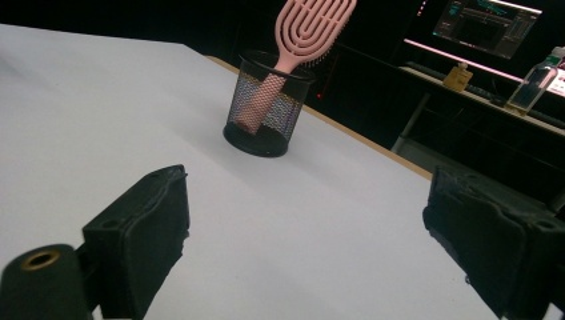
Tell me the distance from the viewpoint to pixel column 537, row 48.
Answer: Depth: 128.8 centimetres.
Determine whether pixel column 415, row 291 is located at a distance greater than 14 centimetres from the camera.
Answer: yep
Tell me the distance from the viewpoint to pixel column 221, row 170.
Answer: Looks like 28.6 centimetres.
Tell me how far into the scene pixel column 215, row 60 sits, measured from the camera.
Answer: Its depth is about 69.3 centimetres.
